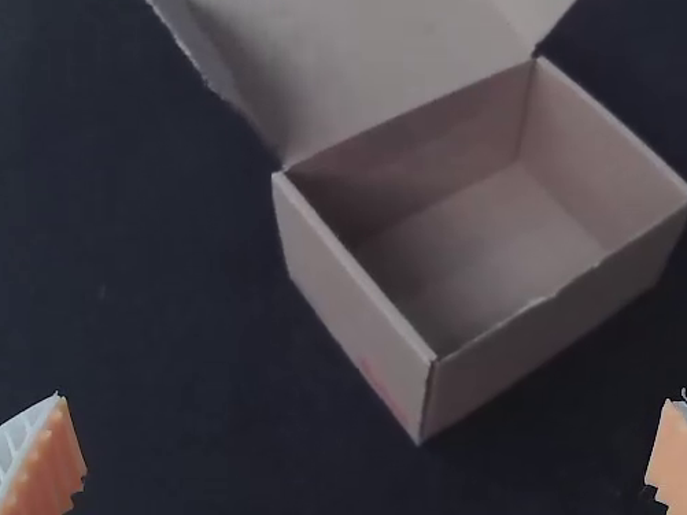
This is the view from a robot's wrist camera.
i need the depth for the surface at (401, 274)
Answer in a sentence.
Relative to the camera, the surface at (401, 274) sits at a depth of 42.8cm.
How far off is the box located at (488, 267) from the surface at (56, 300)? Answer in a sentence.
The distance from the surface at (56, 300) to the box located at (488, 267) is 25.7cm.
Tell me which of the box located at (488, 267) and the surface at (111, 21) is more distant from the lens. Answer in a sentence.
Measured from the camera, the farther of the box located at (488, 267) and the surface at (111, 21) is the surface at (111, 21).
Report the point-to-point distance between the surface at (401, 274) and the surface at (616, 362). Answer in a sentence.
The 3D distance between the surface at (401, 274) and the surface at (616, 362) comes to 13.2cm.
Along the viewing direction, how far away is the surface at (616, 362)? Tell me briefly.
The surface at (616, 362) is at a depth of 39.1cm.
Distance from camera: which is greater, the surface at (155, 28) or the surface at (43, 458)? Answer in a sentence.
Comparing the surface at (43, 458) and the surface at (155, 28), the more distant object is the surface at (155, 28).
